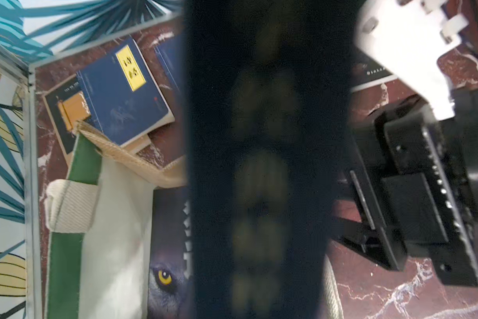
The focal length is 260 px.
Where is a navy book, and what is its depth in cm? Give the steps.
Pixel: (127, 107)
Edge pixels: (89, 111), (153, 78)
Apparent size = √((153 - 89)² + (111 - 78)²) = 72 px
Actual size ≈ 13.2 cm
Distance from the camera = focal length × actual size / apparent size = 260 × 13.2 / 72 = 47.7 cm
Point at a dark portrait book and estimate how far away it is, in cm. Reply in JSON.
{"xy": [169, 277], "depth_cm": 34.8}
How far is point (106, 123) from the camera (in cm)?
47.3
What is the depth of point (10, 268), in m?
0.452
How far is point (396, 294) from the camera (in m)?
0.364
